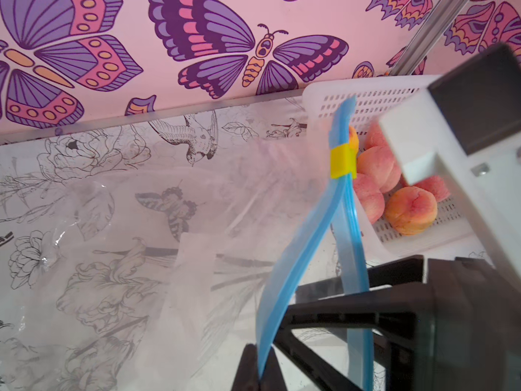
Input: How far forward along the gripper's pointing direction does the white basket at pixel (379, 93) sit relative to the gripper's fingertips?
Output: 362 mm more.
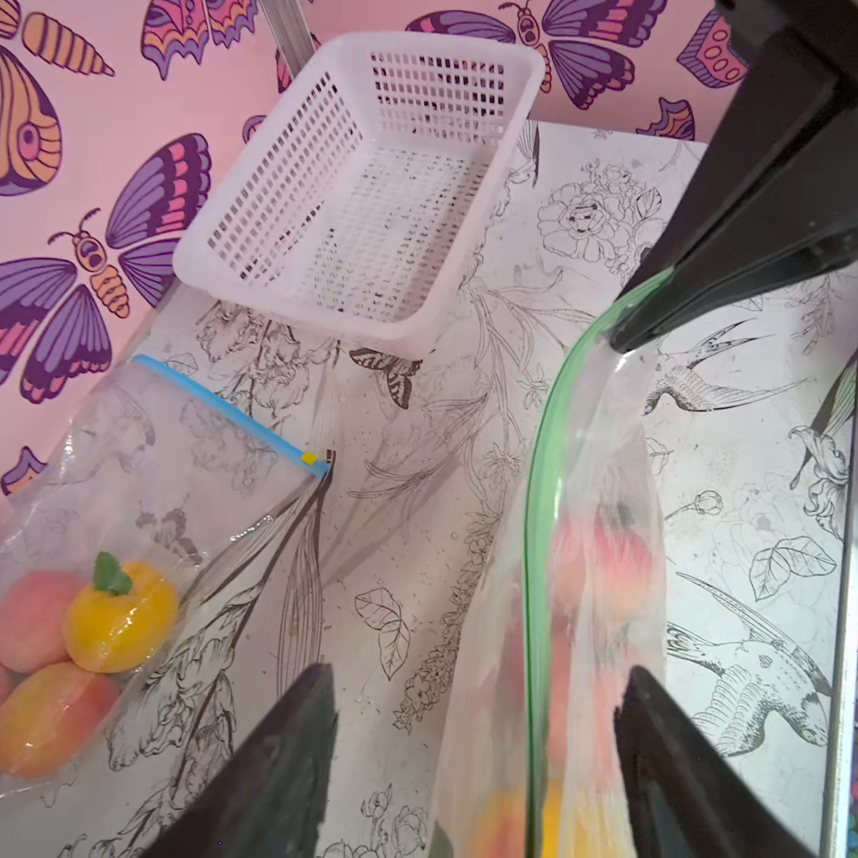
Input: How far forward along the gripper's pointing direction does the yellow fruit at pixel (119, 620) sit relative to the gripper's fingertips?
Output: 188 mm more.
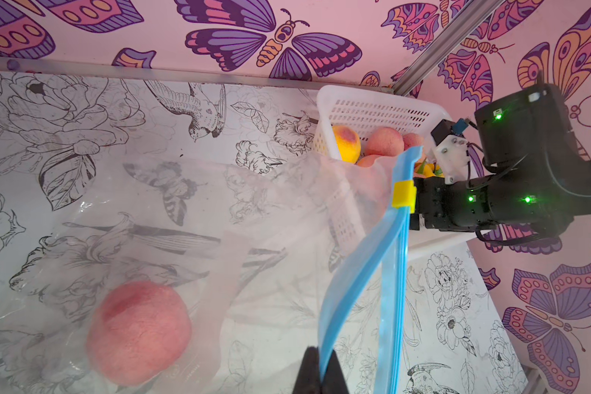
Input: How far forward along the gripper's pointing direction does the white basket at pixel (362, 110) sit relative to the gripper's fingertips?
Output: 384 mm more.
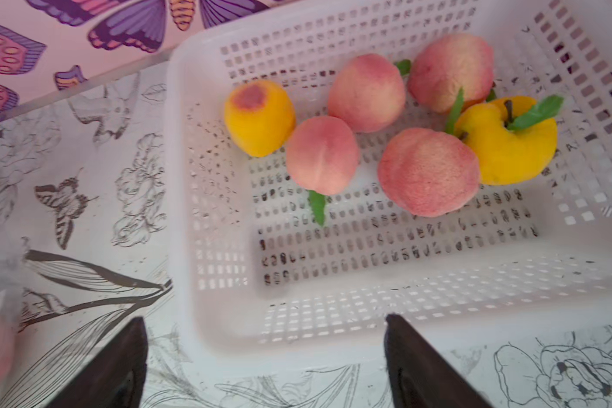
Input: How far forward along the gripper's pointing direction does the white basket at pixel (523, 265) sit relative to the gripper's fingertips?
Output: 120 mm more.
